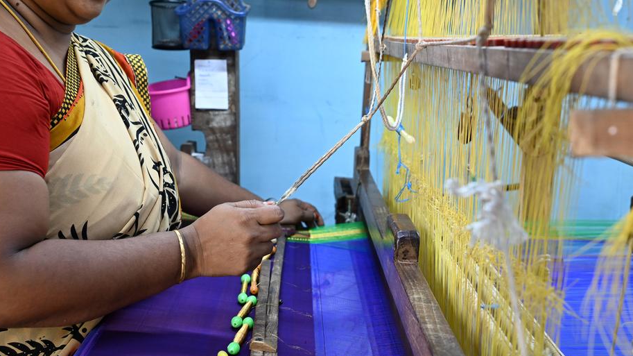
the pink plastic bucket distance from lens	1.91 meters
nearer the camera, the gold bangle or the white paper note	The gold bangle
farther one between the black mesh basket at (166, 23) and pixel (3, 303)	The black mesh basket at (166, 23)
